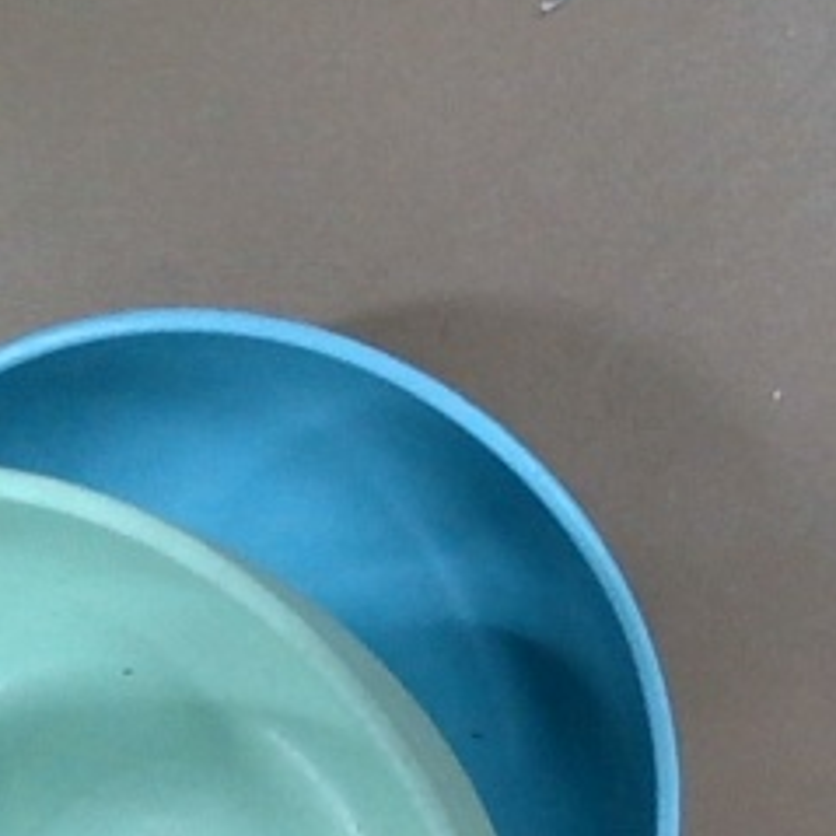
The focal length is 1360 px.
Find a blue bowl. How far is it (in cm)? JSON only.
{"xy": [274, 435], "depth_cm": 21.0}
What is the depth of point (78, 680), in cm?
17.2
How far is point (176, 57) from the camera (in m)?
0.23
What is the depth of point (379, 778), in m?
0.17
